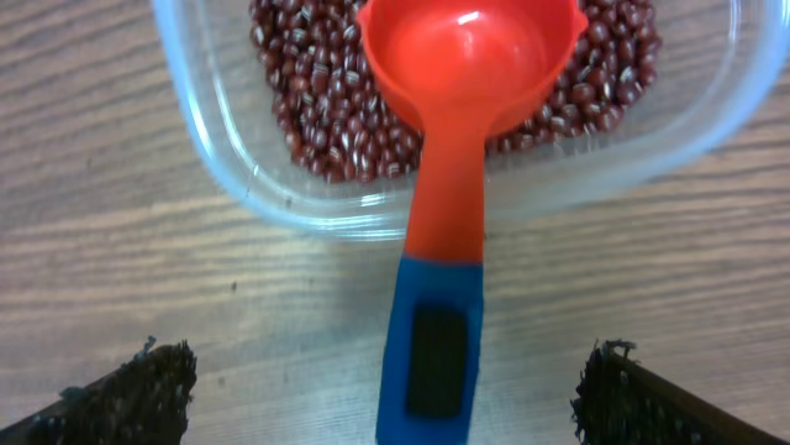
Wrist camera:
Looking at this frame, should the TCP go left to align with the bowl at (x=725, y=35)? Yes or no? no
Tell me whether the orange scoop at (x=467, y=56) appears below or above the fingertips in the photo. above
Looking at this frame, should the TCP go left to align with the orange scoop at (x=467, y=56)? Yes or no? no
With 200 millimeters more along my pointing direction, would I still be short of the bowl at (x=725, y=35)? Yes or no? no
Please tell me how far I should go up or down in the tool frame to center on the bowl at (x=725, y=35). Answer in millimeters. up by 73 millimeters
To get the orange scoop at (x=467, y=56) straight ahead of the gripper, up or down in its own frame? up
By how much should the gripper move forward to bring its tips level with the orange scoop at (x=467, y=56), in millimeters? 85 millimeters
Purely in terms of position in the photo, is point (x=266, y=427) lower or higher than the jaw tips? lower
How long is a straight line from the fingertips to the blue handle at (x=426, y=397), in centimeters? 1.1 centimeters
